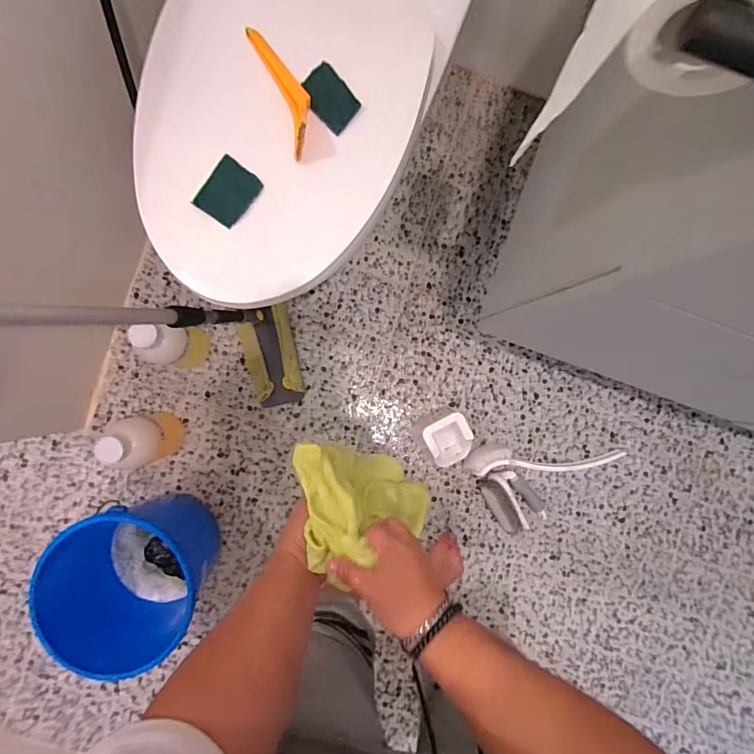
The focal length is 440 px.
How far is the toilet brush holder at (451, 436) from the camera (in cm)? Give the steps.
Endpoints: (438, 418), (460, 462)
Physical size ~ 10.6 cm
Apparent size = sqrt((460 - 438)**2 + (462 - 418)**2) = 49 px
Distance = focal length * physical size / apparent size = 440 * 10.6 / 49 = 95.2 cm
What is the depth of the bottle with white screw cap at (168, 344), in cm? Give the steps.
Endpoints: (127, 341), (210, 346)
Physical size ~ 16.1 cm
Apparent size = sqrt((210 - 127)**2 + (346 - 341)**2) = 83 px
Distance = focal length * physical size / apparent size = 440 * 16.1 / 83 = 85.3 cm
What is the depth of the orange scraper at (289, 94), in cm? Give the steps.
Endpoints: (248, 27), (300, 160)
Physical size ~ 17.3 cm
Apparent size = sqrt((300 - 248)**2 + (160 - 27)**2) = 143 px
Distance = focal length * physical size / apparent size = 440 * 17.3 / 143 = 53.2 cm
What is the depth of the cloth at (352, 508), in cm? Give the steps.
Endpoints: (305, 502), (430, 502)
Physical size ~ 14.7 cm
Apparent size = 430 - 305 = 125 px
Distance = focal length * physical size / apparent size = 440 * 14.7 / 125 = 51.7 cm
